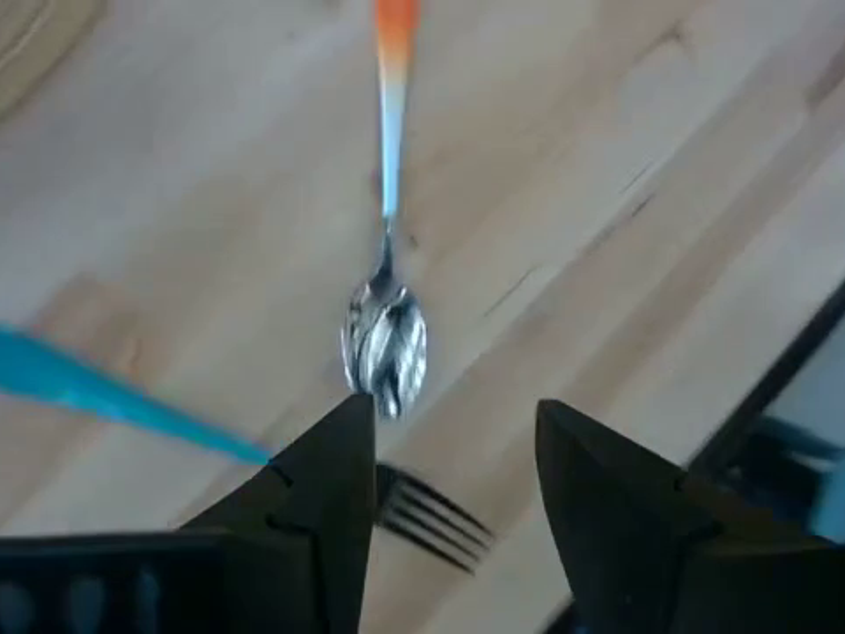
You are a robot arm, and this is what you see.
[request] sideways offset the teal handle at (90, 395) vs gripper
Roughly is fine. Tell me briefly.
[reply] Roughly 5 inches to the left.
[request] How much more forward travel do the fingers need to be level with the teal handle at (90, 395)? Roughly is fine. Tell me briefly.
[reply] 3 inches in the pointing direction.
